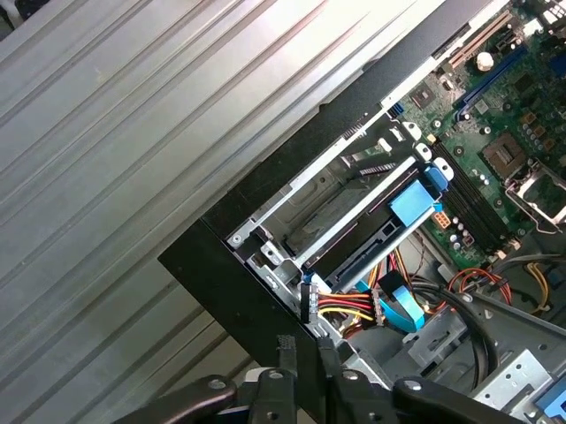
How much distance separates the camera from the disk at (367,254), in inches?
The depth of the disk at (367,254) is 9.3 inches.

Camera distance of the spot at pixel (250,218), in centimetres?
In camera coordinates, the spot at pixel (250,218) has a depth of 21.1 centimetres.

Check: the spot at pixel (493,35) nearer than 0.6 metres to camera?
Yep.

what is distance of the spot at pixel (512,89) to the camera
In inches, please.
The camera is separated from the spot at pixel (512,89) by 15.0 inches.

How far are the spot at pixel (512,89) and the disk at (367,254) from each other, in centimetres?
The distance of the spot at pixel (512,89) from the disk at (367,254) is about 29.4 centimetres.

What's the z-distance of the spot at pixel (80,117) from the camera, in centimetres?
Relative to the camera, the spot at pixel (80,117) sits at a depth of 36.0 centimetres.

